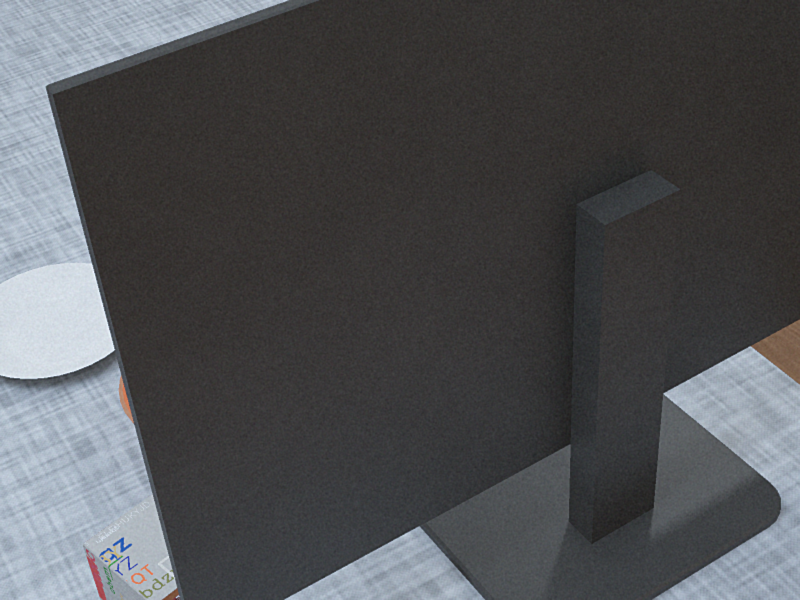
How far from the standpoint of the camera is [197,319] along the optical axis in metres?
0.661

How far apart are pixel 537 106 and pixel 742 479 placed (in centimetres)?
37.7

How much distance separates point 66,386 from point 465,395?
0.421 meters

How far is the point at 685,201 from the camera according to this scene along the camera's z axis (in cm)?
82.9

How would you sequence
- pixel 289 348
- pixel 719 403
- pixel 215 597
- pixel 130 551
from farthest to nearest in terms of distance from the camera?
pixel 719 403
pixel 130 551
pixel 215 597
pixel 289 348

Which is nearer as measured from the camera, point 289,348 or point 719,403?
point 289,348

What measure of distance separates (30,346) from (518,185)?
1.803 feet

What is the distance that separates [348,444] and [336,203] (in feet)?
0.538

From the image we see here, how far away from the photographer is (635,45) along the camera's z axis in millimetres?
732

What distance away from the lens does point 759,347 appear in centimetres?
220.9

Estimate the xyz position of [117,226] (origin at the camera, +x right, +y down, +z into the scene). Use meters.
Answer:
(-0.125, -0.033, 0.607)

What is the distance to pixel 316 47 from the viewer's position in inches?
24.25

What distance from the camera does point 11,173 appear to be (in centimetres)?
134.1

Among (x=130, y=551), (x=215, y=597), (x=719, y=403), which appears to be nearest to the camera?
(x=215, y=597)

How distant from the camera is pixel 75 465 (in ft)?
3.375

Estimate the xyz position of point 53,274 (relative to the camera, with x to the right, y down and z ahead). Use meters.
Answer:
(-0.301, -0.022, 1.188)

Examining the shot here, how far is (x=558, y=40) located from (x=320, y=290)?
176 millimetres

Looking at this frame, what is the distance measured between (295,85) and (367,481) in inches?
10.74

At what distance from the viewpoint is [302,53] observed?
613 millimetres

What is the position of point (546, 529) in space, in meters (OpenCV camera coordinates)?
(0.101, 0.158, 0.939)

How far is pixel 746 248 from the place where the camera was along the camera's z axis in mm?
893

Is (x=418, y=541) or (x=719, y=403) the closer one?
(x=418, y=541)

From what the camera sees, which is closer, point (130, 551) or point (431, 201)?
point (431, 201)
